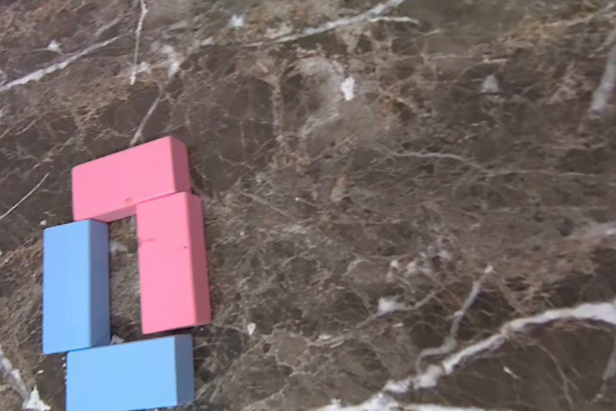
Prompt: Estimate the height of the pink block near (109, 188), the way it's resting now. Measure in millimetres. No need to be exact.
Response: 16mm

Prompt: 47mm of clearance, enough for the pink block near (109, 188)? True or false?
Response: true

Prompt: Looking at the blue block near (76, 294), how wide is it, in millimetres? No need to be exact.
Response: 33mm

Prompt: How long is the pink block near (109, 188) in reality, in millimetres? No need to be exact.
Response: 65mm

